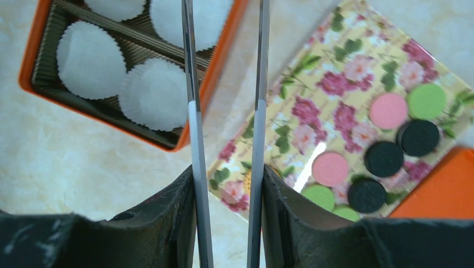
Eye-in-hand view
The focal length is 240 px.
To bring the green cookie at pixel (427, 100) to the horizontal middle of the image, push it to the left.
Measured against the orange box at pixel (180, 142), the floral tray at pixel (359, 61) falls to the right in the image.
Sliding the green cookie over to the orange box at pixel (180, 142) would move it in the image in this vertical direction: down.
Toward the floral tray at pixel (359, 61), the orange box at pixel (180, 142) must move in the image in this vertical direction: up.
